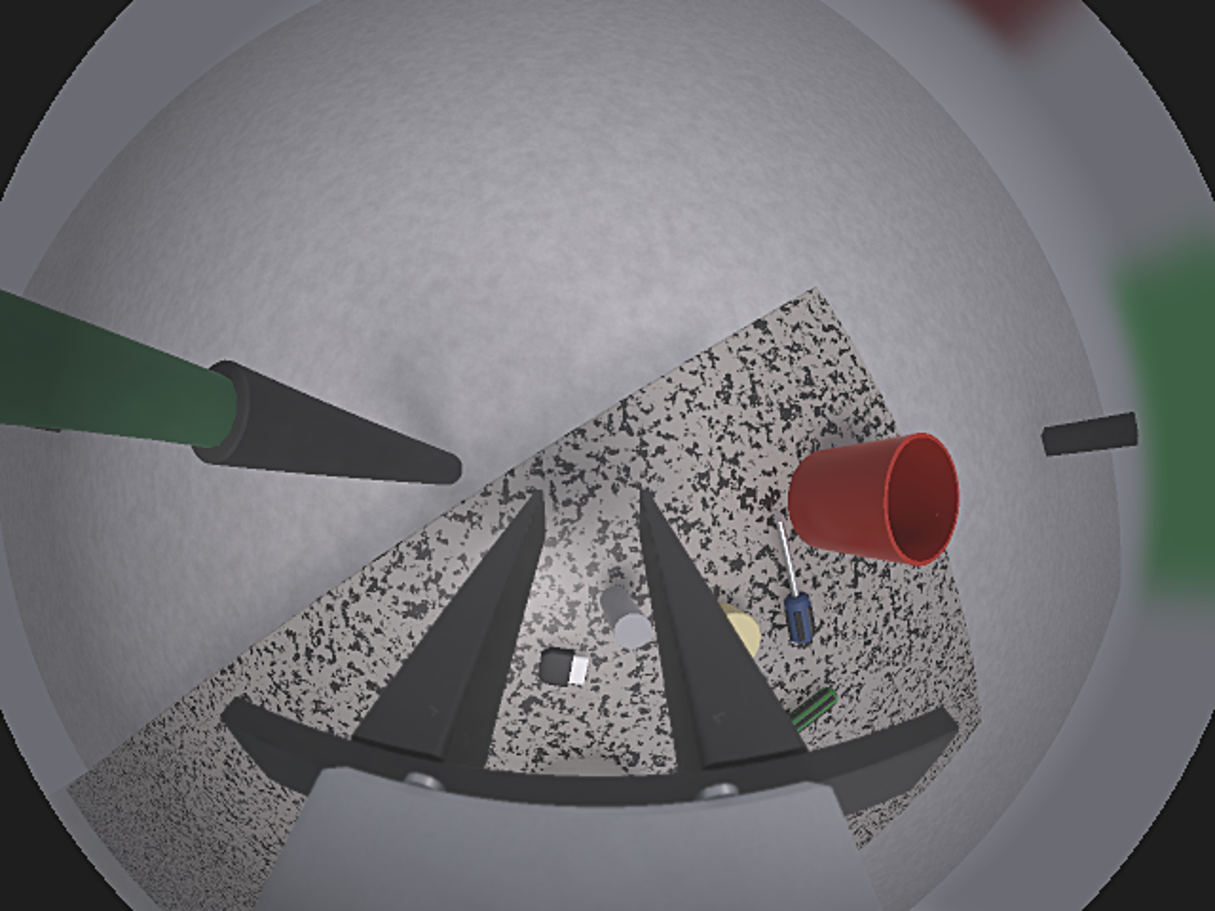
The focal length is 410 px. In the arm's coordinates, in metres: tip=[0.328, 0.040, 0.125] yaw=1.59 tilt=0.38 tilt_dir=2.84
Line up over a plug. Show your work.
Plug: pixel (562, 667)
Spot straight below the gripper: (572, 501)
Offset right in the image ≈ -0.009 m
Offset up in the image ≈ -0.118 m
Image right, in the arm's axes = (cos(yaw), sin(yaw)) = (cos(1.59), sin(1.59)) = (-0.019, 1.000)
Image up, in the arm's axes = (-sin(yaw), cos(yaw)) = (-1.000, -0.019)
Move = offset right × image right + offset up × image up = -0.009 × (-0.019, 1.000) + (-0.118) × (-1.000, -0.019) = (0.118, -0.007) m
Goal = tip + move = (0.328, 0.040) + (0.118, -0.007) = (0.446, 0.033) m
Distance to move = √(0.118² + (-0.007)²) = 0.118 m
Already lined up (within 0.02 m)? 0.118 ≥ 0.02, so no
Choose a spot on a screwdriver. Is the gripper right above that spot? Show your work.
Screwdriver: pixel (794, 598)
Spot straight below the gripper: (572, 501)
Offset right in the image ≈ 0.168 m
Offset up in the image ≈ -0.080 m
Image right, in the arm's axes = (cos(yaw), sin(yaw)) = (cos(1.59), sin(1.59)) = (-0.019, 1.000)
Image up, in the arm's axes = (-sin(yaw), cos(yaw)) = (-1.000, -0.019)
Move = offset right × image right + offset up × image up = 0.168 × (-0.019, 1.000) + (-0.080) × (-1.000, -0.019) = (0.077, 0.170) m
Goal = tip + move = (0.328, 0.040) + (0.077, 0.170) = (0.405, 0.210) m
Distance to move = √(0.077² + 0.170²) = 0.187 m
Lined up (within 0.02 m)? 0.187 ≥ 0.02, so no
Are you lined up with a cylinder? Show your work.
Cylinder: pixel (625, 617)
Spot straight below the gripper: (572, 501)
Offset right in the image ≈ 0.025 m
Offset up in the image ≈ -0.062 m
Image right, in the arm's axes = (cos(yaw), sin(yaw)) = (cos(1.59), sin(1.59)) = (-0.019, 1.000)
Image up, in the arm's axes = (-sin(yaw), cos(yaw)) = (-1.000, -0.019)
Move = offset right × image right + offset up × image up = 0.025 × (-0.019, 1.000) + (-0.062) × (-1.000, -0.019) = (0.062, 0.026) m
Goal = tip + move = (0.328, 0.040) + (0.062, 0.026) = (0.390, 0.066) m
Distance to move = √(0.062² + 0.026²) = 0.067 m
Lined up (within 0.02 m)? 0.067 ≥ 0.02, so no
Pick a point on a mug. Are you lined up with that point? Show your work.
Mug: pixel (857, 492)
Spot straight below the gripper: (572, 501)
Offset right in the image ≈ 0.171 m
Offset up in the image ≈ 0.002 m
Image right, in the arm's axes = (cos(yaw), sin(yaw)) = (cos(1.59), sin(1.59)) = (-0.019, 1.000)
Image up, in the arm's axes = (-sin(yaw), cos(yaw)) = (-1.000, -0.019)
Move = offset right × image right + offset up × image up = 0.171 × (-0.019, 1.000) + 0.002 × (-1.000, -0.019) = (-0.005, 0.171) m
Goal = tip + move = (0.328, 0.040) + (-0.005, 0.171) = (0.323, 0.211) m
Distance to move = √((-0.005)² + 0.171²) = 0.171 m
Lined up (within 0.02 m)? 0.171 ≥ 0.02, so no
